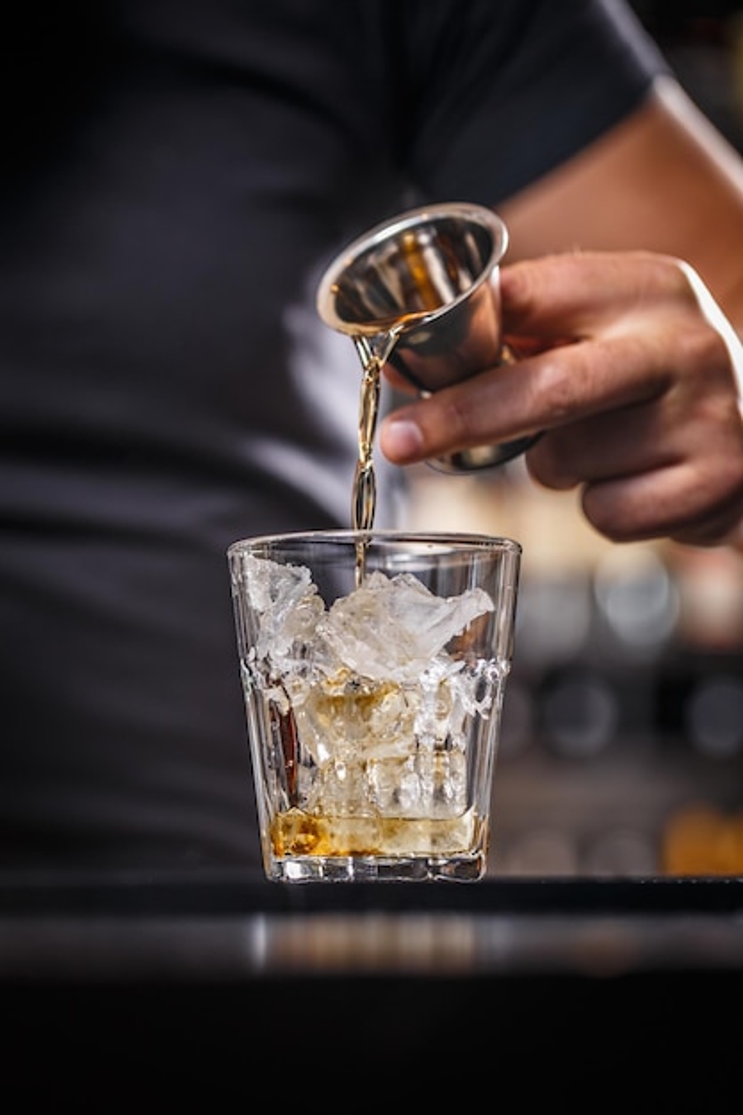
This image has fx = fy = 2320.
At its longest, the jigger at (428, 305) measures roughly 3 inches.
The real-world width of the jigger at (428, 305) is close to 2 inches.
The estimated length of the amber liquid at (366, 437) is 3 inches.
